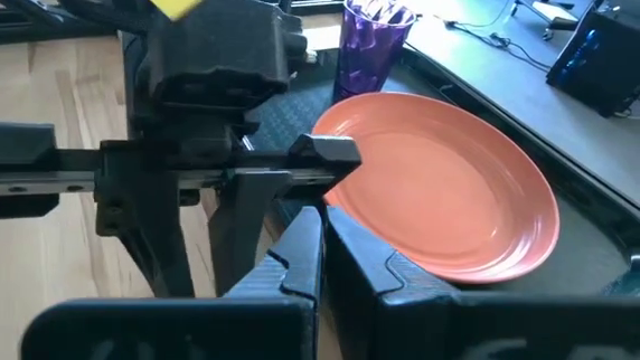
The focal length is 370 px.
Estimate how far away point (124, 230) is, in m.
0.16
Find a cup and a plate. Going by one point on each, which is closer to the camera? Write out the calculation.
Cup: at (360, 78), depth ≈ 48.6 cm
Plate: at (446, 191), depth ≈ 38.9 cm
Depths: 38.9 < 48.6
Answer: plate
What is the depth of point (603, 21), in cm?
222.3
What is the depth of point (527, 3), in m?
3.36
